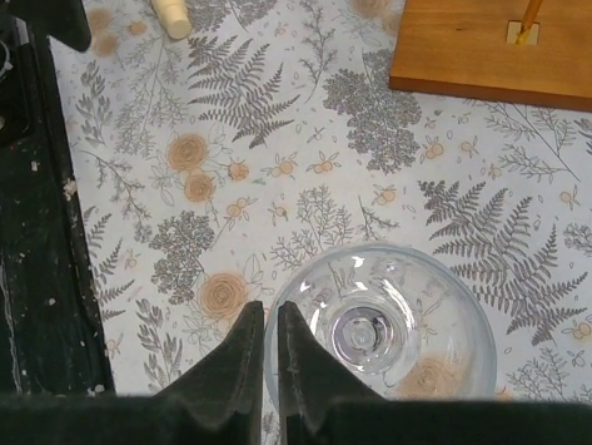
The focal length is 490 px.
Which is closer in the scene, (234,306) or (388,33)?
(234,306)

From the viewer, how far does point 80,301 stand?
42.8 cm

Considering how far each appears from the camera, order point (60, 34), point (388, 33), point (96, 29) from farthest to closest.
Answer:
1. point (96, 29)
2. point (388, 33)
3. point (60, 34)

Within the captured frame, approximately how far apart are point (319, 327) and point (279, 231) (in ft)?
0.304

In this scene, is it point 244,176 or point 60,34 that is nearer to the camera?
point 60,34

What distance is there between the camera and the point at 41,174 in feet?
1.592

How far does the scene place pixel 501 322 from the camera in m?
0.372

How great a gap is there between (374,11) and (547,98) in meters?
0.185

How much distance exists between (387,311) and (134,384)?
213 millimetres

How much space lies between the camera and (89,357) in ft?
1.336

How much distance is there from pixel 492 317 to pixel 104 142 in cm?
38.8

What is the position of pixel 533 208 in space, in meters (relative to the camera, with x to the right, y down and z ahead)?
(0.191, -0.011, 0.402)

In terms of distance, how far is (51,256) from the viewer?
0.448m

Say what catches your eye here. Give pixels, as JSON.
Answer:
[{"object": "glass", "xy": [383, 332]}]

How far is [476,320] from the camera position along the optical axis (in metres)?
0.376

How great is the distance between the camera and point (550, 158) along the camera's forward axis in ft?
1.366

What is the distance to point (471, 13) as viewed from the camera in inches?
18.01

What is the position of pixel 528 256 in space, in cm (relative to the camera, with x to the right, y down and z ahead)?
(18.1, 2.7, 38.8)
